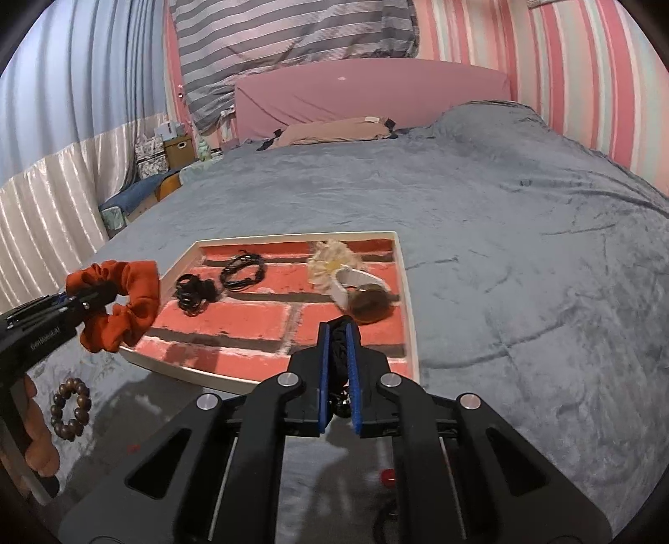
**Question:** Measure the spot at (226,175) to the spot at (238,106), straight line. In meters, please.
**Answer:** 1.071

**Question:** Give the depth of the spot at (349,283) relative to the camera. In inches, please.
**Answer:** 12.3

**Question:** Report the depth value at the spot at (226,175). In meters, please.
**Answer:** 0.902

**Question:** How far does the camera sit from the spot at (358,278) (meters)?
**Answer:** 0.305

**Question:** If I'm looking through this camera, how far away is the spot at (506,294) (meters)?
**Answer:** 0.271

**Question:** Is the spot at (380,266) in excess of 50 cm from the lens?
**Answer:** no

